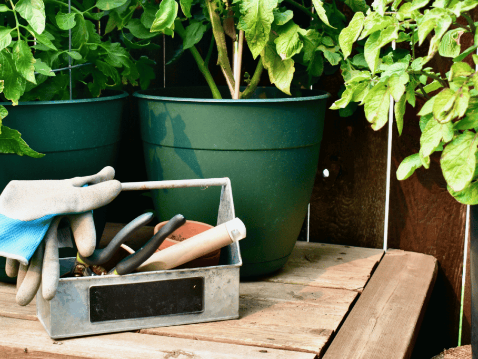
(1) What is the distance between the camera and the blue knit cuff seen at (14, 236)?
Solution: 1.17 metres
(2) What is the distance between the camera and the pruning shears seen at (117, 242)?
Solution: 1.21 metres
(3) What is the distance between the camera and the large green pot seen at (239, 155)?
Solution: 1.39 metres
(4) What is the distance between the camera and the gardening glove seen at (41, 209)?
Solution: 1.17 metres
